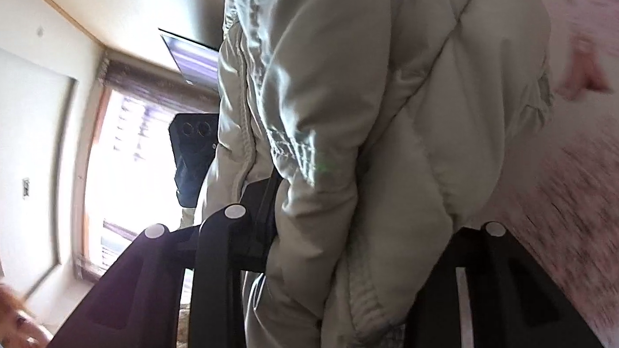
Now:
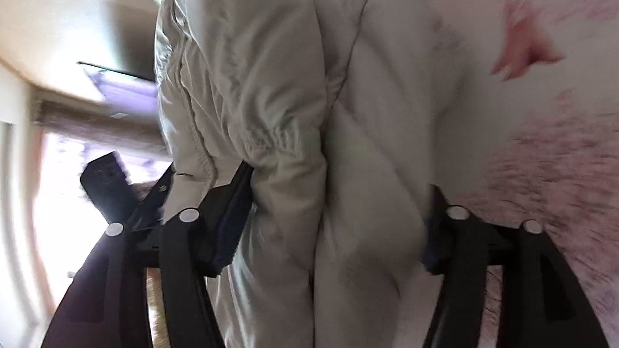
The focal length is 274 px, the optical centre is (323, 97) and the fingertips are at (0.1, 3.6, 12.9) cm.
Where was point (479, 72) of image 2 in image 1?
[549, 90]
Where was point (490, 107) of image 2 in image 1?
[554, 122]
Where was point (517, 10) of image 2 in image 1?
[582, 40]
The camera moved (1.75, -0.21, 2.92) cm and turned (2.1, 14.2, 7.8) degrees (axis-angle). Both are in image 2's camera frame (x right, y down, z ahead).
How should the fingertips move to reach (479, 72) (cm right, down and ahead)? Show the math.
In image 1: (549, 90)
Lens distortion: too large to triangulate
Depth ≈ 13.1 cm
Right of the camera ≈ 8.5 cm
Down from the camera ≈ -1.4 cm
Offset = (right, down, depth) − fingertips = (8.5, -1.4, 13.1) − (0.1, 3.6, 12.9) = (8.4, -5.0, 0.2) cm
Between the fingers? no
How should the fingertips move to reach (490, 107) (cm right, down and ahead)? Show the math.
In image 1: (554, 122)
Lens distortion: too large to triangulate
Depth ≈ 12.2 cm
Right of the camera ≈ 8.6 cm
Down from the camera ≈ 0.5 cm
Offset = (right, down, depth) − fingertips = (8.6, 0.5, 12.2) − (0.1, 3.6, 12.9) = (8.5, -3.1, -0.7) cm
Between the fingers? no
